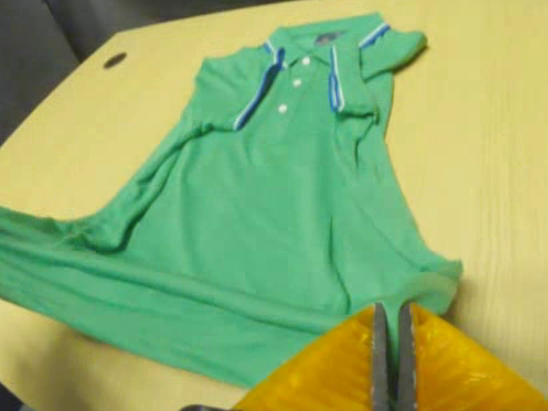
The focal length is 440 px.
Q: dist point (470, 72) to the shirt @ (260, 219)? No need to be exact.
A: about 0.26 m
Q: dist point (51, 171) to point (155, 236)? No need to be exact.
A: about 0.28 m
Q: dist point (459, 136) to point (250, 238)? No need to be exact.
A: about 0.20 m
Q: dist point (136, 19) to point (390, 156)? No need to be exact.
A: about 0.83 m
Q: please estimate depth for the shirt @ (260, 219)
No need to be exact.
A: about 0.35 m
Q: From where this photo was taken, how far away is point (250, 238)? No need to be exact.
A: about 0.34 m
